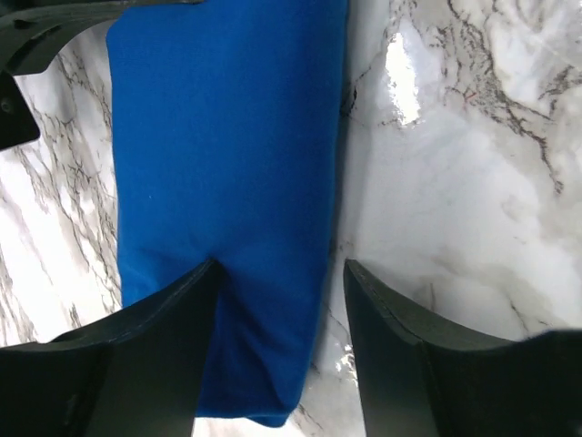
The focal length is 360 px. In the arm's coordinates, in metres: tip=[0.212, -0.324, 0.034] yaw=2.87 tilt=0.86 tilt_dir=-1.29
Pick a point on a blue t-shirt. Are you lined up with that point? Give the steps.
Blue t-shirt: pixel (228, 164)
Spot straight below the gripper: (278, 267)
Offset right in the image ≈ -0.007 m
Offset up in the image ≈ 0.043 m
Image right, in the arm's axes = (cos(yaw), sin(yaw)) = (cos(2.87), sin(2.87)) = (-0.963, 0.268)
Image up, in the arm's axes = (-sin(yaw), cos(yaw)) = (-0.268, -0.963)
Move = offset right × image right + offset up × image up = -0.007 × (-0.963, 0.268) + 0.043 × (-0.268, -0.963) = (-0.005, -0.043) m
New position = tip + move = (0.212, -0.324) + (-0.005, -0.043) = (0.207, -0.367) m
Distance to move = √((-0.005)² + (-0.043)²) = 0.043 m
Lined up (within 0.02 m)? 0.043 ≥ 0.02, so no
